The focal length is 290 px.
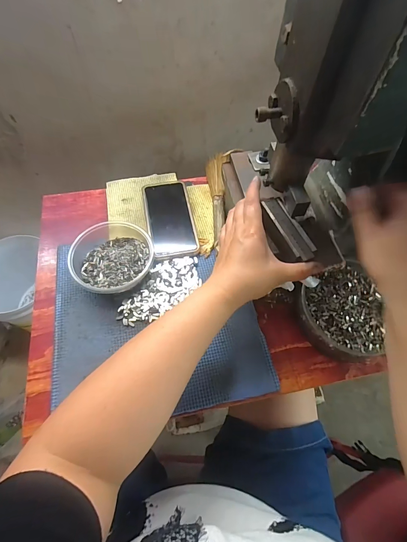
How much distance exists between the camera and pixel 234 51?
0.51 meters

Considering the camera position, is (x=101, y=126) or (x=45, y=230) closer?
(x=45, y=230)

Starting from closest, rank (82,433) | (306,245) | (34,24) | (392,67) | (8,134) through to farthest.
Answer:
1. (392,67)
2. (82,433)
3. (306,245)
4. (34,24)
5. (8,134)

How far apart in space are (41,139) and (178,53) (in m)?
0.36

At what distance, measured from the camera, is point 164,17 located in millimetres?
467

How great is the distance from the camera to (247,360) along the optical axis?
0.38m

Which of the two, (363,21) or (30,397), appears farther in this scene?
(30,397)

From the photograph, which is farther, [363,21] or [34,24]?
[34,24]

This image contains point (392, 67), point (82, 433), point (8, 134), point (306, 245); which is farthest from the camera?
point (8, 134)

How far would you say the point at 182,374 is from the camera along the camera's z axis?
28.6 cm

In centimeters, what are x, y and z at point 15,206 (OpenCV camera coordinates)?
(-57.2, -19.8, 88.2)

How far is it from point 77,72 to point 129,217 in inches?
11.62

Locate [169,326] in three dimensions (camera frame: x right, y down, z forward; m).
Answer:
(-0.034, 0.056, 0.287)

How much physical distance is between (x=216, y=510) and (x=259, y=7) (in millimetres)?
688

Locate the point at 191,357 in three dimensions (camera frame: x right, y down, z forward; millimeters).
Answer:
(-12, 87, 290)

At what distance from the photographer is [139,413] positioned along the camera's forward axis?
0.26 metres

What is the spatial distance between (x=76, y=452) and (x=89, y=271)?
244 mm

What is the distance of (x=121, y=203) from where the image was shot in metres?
0.51

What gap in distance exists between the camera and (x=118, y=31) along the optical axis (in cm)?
47.5

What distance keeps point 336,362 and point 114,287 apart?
316 mm

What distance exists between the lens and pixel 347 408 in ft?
3.41

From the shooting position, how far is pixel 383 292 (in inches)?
11.29

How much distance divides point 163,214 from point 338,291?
0.29 m
